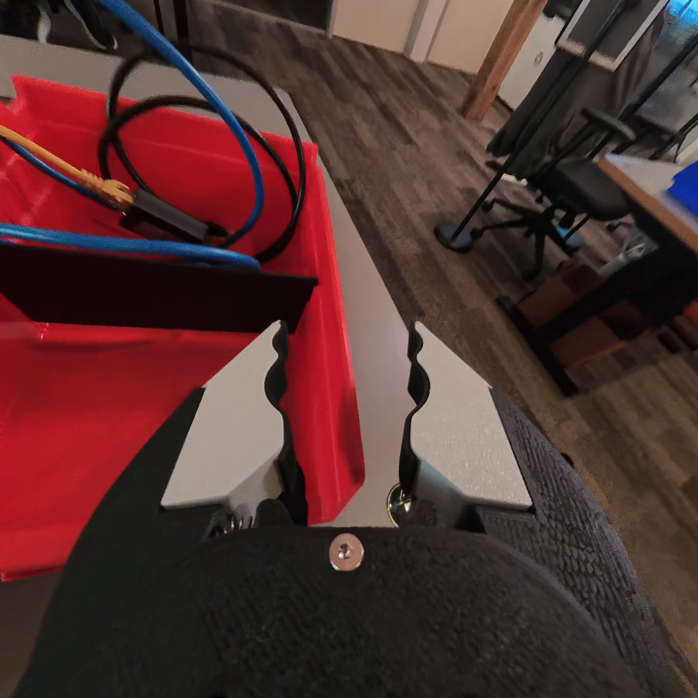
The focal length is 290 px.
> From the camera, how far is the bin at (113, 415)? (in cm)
20.1 cm
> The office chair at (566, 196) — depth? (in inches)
56.7 in
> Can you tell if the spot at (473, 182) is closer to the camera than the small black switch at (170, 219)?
No
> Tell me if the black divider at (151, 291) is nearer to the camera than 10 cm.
No
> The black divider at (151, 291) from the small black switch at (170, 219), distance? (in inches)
2.6 in
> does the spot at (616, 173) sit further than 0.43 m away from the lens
Yes
